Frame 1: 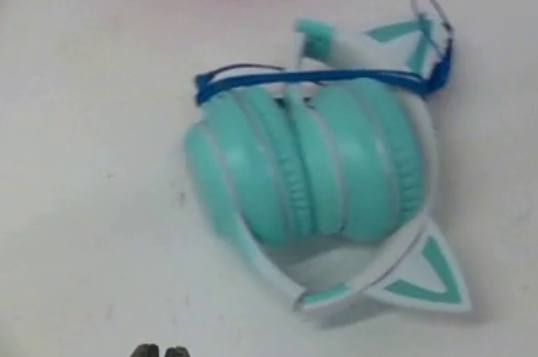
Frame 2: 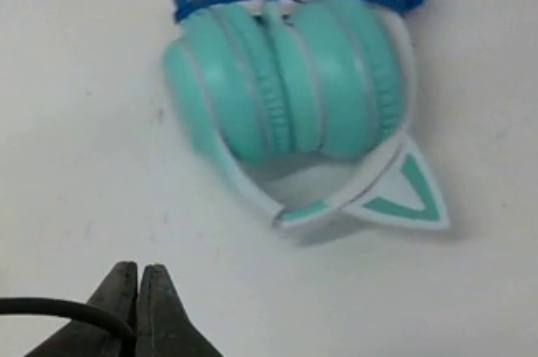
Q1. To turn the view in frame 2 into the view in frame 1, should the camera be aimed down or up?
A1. Up.

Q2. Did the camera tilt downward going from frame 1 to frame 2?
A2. Yes.

